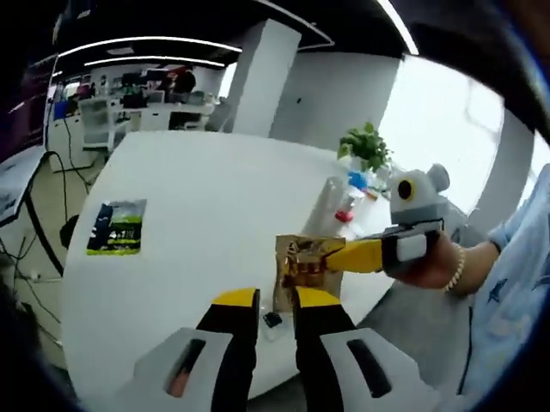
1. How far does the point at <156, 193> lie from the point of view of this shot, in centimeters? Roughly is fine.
About 37 cm
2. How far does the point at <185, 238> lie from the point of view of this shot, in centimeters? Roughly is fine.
About 30 cm
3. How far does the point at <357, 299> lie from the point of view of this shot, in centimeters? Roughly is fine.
About 29 cm
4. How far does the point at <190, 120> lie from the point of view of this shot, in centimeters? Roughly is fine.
About 220 cm
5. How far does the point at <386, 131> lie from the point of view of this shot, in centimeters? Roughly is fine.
About 213 cm
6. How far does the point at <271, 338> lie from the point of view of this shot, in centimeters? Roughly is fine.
About 19 cm
